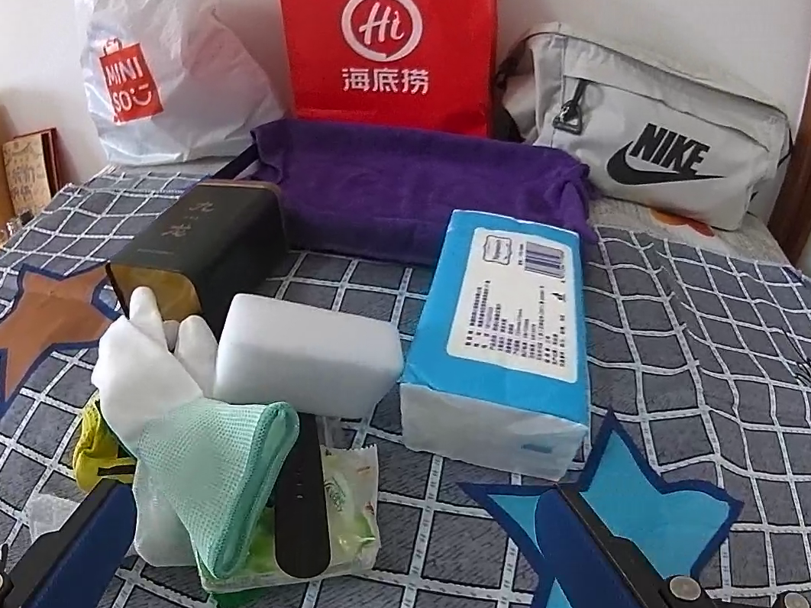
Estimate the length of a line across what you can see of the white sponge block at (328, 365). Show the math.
Physical size ≈ 8.3 cm
Opposite edges: (218, 344), (398, 379)
Apparent size = √((398 - 218)² + (379 - 344)²) = 183 px
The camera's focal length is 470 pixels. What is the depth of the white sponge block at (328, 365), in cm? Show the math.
Distance from the camera = focal length × physical size / apparent size = 470 × 8.3 / 183 = 21.3 cm
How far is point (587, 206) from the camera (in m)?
0.378
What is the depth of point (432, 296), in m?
0.243
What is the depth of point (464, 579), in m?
0.189
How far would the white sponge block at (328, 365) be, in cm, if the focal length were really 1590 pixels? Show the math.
Distance from the camera = focal length × physical size / apparent size = 1590 × 8.3 / 183 = 72.1 cm
